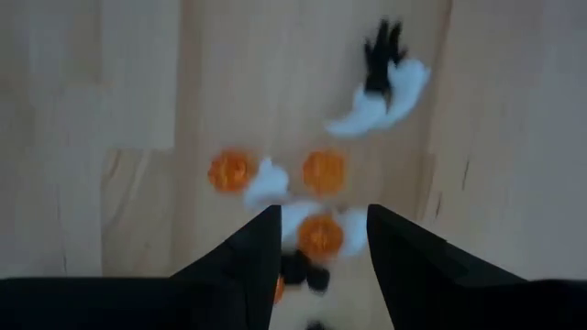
Would you say the surface at (304,75) sits under 9.3 centimeters away from the camera?
Answer:
No.
How far off is the surface at (376,20) from the surface at (304,75) (centimeters)? Number only.
Answer:
4.4
how far away is the surface at (334,146) from the camera in this shot
In centimeters, please. Number only.
Answer:
15.8
